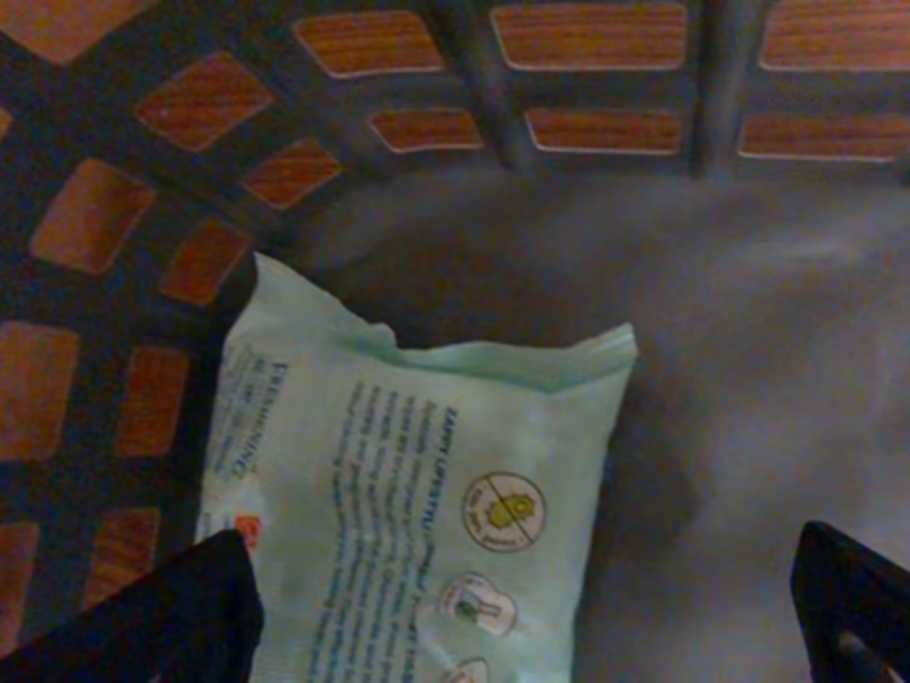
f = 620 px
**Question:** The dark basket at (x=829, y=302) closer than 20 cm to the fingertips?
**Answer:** Yep.

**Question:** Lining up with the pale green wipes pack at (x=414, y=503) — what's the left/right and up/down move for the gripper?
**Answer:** 1.8 cm to the left / 0.4 cm up.

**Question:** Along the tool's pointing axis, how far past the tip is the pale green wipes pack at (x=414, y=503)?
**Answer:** Around 0.8 cm.

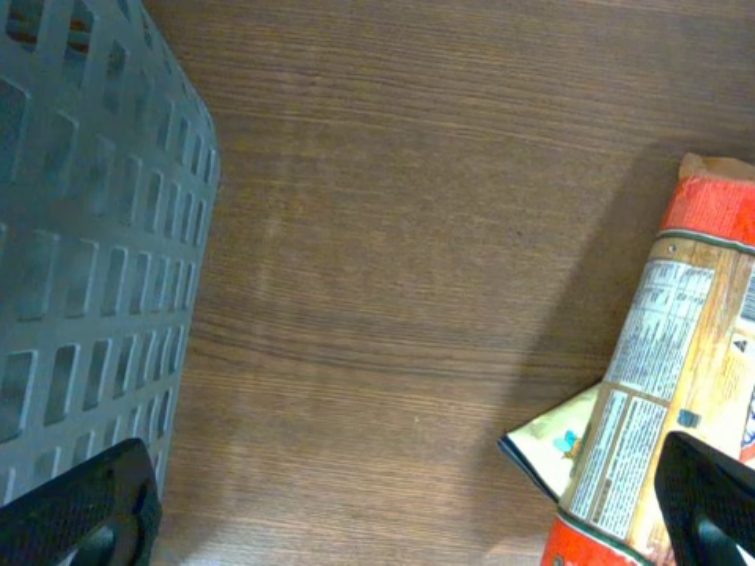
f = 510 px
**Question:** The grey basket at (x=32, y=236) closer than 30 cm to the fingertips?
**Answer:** Yep.

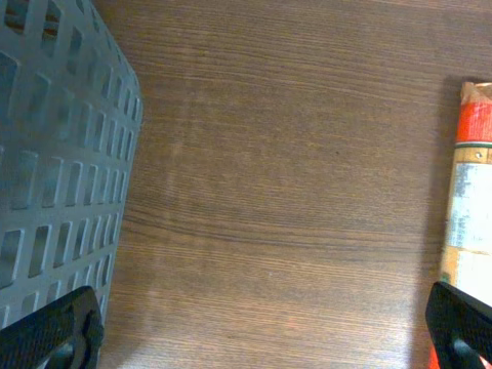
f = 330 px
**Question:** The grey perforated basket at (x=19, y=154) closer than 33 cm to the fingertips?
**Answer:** Yep.

